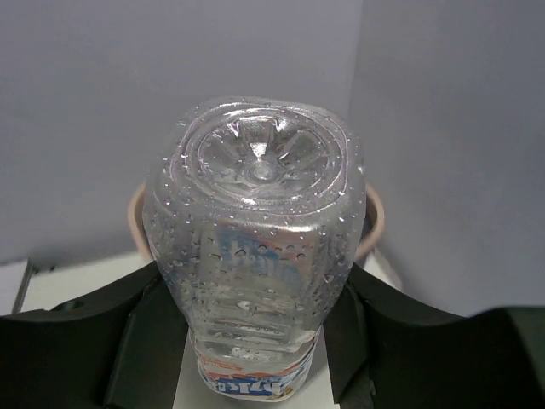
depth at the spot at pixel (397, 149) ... 0.593 metres.
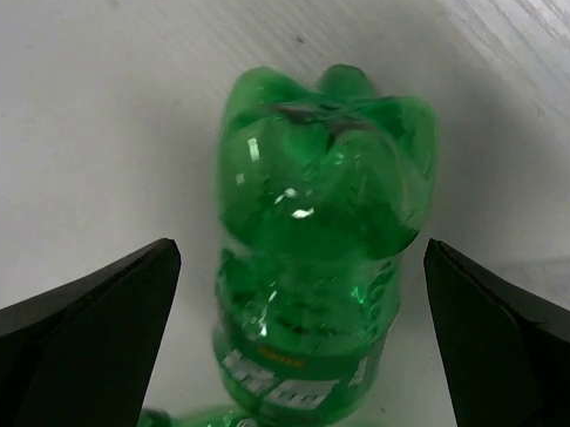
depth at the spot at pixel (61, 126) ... 0.196 metres.
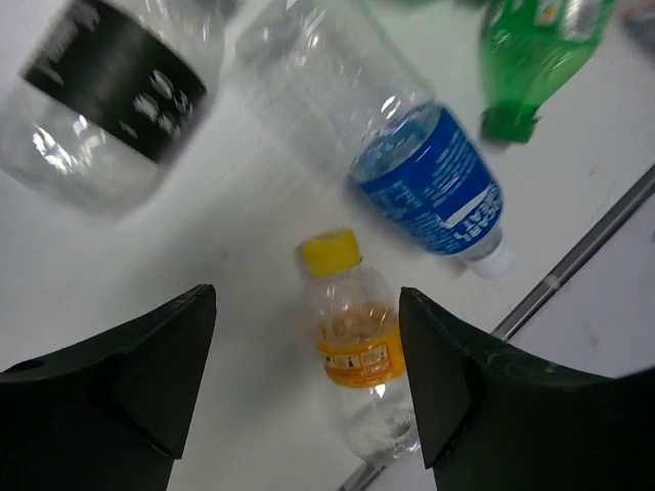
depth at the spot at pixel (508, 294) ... 0.325 metres.
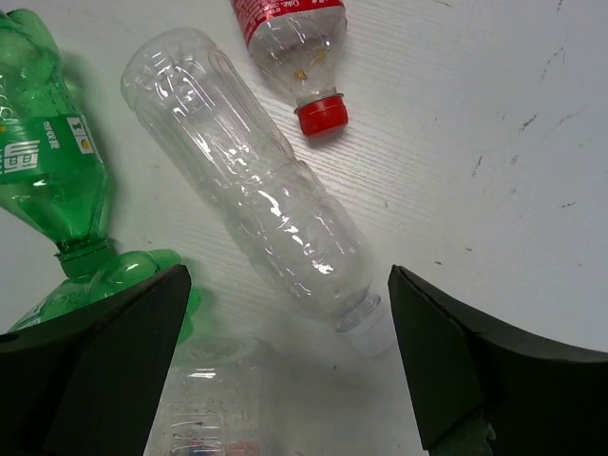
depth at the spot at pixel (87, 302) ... 0.199 metres.
